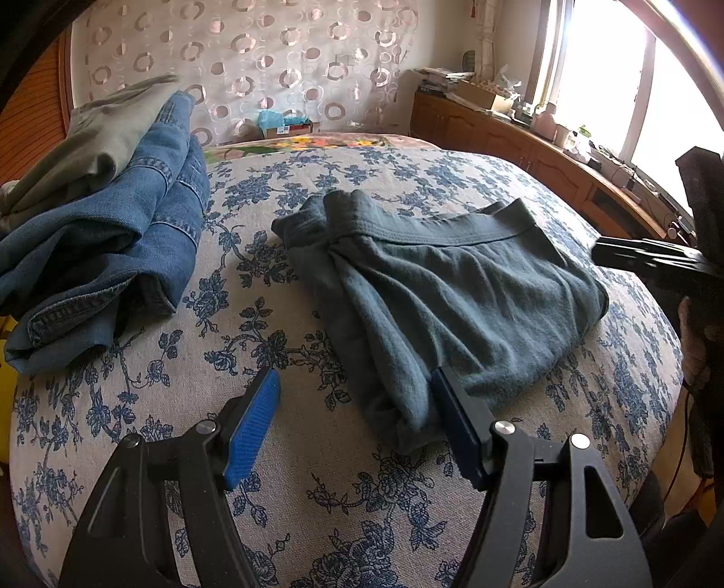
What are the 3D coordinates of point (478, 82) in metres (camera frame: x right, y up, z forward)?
(0.870, 1.564, 1.343)

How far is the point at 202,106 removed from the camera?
1259 millimetres

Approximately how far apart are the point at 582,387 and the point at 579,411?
19 mm

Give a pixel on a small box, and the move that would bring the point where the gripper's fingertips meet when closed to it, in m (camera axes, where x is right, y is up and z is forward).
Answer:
(285, 124), offset (-0.445, 1.217, 1.385)

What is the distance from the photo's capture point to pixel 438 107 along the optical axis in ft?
5.140

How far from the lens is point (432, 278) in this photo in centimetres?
14.5

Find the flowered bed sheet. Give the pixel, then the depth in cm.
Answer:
(317, 498), 9.4 cm

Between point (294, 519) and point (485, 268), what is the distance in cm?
16.8

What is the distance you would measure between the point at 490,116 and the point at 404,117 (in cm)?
82.0

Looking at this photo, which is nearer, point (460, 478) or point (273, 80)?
point (460, 478)

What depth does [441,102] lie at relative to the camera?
1519 mm

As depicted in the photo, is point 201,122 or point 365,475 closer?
point 365,475

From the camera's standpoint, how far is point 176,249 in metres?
0.132

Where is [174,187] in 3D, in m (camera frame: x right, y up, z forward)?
(-0.132, 0.087, 0.162)

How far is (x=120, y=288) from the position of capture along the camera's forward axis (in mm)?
96

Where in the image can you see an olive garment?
(91, 144)

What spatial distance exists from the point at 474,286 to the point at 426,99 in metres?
2.179

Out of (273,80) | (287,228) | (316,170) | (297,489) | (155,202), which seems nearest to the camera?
(297,489)

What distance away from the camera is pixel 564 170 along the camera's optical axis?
0.948 m

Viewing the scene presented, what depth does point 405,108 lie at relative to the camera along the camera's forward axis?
177.8 cm

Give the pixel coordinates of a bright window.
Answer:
(602,77)
